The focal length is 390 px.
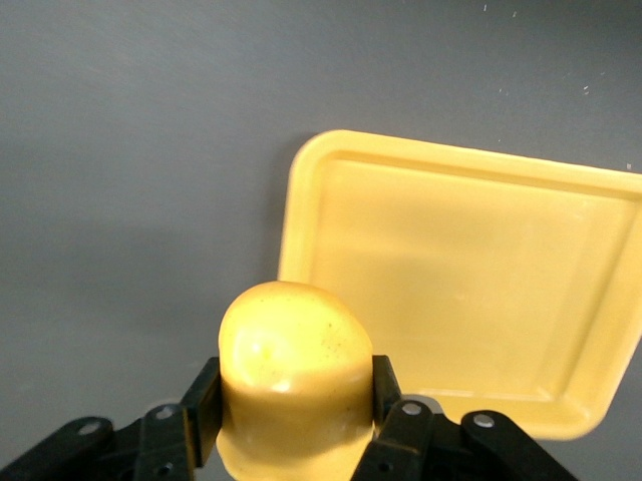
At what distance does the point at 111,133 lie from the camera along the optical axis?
297 mm

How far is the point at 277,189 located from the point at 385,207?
9.1 cm

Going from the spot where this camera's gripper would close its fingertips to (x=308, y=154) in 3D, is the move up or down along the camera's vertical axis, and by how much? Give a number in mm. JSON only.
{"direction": "up", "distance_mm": 129}

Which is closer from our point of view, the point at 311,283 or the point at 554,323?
the point at 311,283

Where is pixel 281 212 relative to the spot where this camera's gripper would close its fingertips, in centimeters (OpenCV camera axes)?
(-2.5, -8.9, 16.1)

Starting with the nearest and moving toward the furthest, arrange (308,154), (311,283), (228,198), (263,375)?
(263,375) < (308,154) < (228,198) < (311,283)

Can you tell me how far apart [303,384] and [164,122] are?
0.25 metres

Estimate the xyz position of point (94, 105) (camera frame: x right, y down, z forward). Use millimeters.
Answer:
(-173, -105, 290)

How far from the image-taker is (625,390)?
411 mm

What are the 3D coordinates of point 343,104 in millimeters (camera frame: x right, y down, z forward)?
(15, -109, 302)

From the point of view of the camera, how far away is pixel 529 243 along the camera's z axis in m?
0.35

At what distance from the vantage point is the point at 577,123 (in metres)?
0.32

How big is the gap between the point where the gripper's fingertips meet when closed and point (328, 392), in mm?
37

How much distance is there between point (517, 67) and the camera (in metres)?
0.30

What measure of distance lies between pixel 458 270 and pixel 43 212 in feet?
1.16

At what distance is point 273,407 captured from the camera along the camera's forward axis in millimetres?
131

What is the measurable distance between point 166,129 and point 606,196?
1.229 feet

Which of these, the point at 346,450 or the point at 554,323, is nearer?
the point at 346,450

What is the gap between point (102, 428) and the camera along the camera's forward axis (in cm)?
10.5

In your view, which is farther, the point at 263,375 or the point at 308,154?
the point at 308,154

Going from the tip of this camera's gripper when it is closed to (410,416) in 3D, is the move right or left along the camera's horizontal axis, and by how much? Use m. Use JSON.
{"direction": "right", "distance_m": 0.035}

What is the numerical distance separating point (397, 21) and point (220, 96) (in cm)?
14.4

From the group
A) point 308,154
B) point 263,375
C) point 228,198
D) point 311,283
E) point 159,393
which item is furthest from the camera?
point 159,393

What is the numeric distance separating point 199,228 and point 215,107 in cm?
9.9

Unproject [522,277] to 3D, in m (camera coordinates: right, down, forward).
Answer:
(0.182, 0.030, 0.356)

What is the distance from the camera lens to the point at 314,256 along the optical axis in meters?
0.33

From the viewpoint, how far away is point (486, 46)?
296mm
